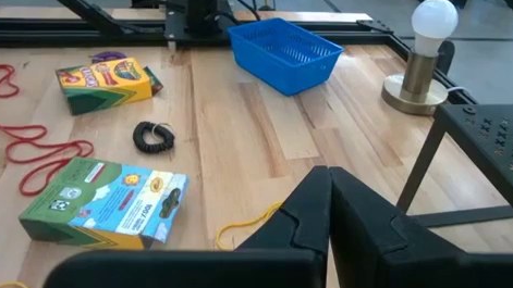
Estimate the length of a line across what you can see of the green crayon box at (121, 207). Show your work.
Real size ≈ 11.2 cm
Edges: (39, 195), (175, 215)
Size in pixels = √((175 − 39)² + (215 − 195)²) = 137 px
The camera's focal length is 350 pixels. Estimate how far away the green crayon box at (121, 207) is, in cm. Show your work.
Distance from the camera = focal length × real size / size in pixels = 350 × 11.2 / 137 = 28.6 cm
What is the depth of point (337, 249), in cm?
8.9
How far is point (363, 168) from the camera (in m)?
0.405
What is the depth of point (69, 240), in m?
0.280
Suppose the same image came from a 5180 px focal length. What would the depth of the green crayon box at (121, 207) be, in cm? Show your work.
Distance from the camera = focal length × real size / size in pixels = 5180 × 11.2 / 137 = 423.5 cm
